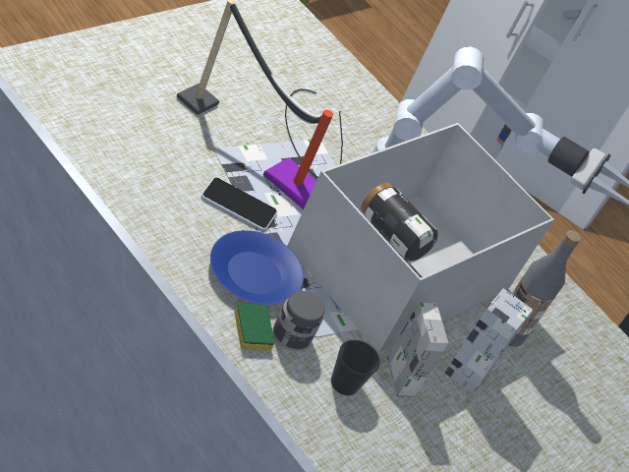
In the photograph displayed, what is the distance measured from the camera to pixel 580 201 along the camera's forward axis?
13.895ft

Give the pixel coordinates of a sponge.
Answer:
(254, 327)

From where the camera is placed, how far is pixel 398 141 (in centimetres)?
287.2

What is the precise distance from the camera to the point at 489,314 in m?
2.410

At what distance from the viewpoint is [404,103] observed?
2856 millimetres

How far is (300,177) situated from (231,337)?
459mm

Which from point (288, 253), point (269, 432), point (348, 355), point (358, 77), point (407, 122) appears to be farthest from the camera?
point (358, 77)

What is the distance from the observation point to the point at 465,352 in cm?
249.0

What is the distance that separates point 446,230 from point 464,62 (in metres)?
0.374

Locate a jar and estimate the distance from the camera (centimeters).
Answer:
[399, 221], 251.4 centimeters

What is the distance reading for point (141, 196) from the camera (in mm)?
2609

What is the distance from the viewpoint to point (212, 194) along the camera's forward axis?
2.665 meters

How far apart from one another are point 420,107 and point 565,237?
19.67 inches

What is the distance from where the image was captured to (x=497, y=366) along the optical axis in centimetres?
260.7

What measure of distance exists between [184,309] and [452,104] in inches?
85.94

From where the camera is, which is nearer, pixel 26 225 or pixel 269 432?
pixel 269 432

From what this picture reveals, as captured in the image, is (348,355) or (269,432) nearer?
(269,432)

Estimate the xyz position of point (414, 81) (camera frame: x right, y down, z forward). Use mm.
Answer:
(335, -519, 4336)

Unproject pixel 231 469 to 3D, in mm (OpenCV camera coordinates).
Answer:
(-138, 388, 2149)
